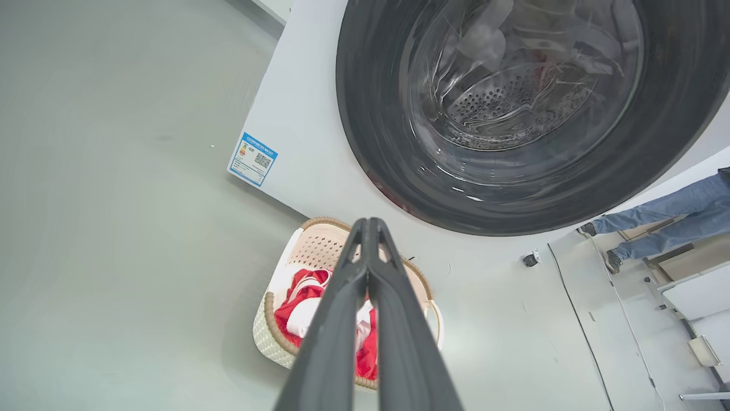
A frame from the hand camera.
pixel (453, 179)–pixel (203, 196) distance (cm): 47.7
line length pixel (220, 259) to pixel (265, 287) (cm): 9.5
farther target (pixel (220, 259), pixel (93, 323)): pixel (220, 259)
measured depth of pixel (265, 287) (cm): 51.3
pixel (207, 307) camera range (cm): 44.1
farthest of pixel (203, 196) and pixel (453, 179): pixel (203, 196)
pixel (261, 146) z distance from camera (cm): 50.4
